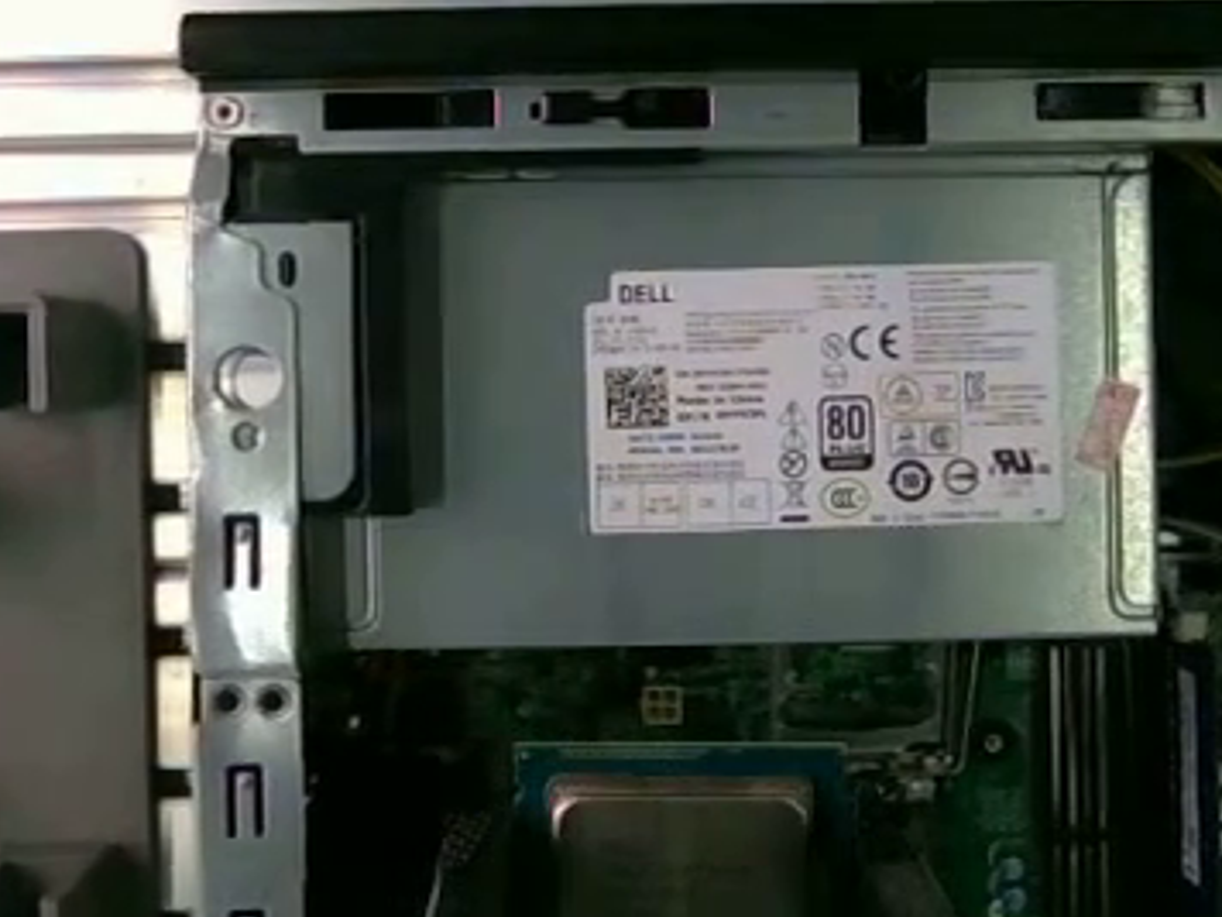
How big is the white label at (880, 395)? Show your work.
Physical size ~ 7.6 cm
Edge pixels: (590, 404), (1056, 391)
Apparent size = sqrt((1056 - 590)**2 + (404 - 391)**2) = 466 px
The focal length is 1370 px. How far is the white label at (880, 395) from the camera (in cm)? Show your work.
Distance = focal length * physical size / apparent size = 1370 * 7.6 / 466 = 22.3 cm
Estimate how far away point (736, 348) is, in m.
0.223
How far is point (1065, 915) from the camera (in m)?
0.359
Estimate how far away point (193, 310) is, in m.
0.207
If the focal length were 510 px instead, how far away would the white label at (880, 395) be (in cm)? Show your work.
Distance = focal length * physical size / apparent size = 510 * 7.6 / 466 = 8.3 cm
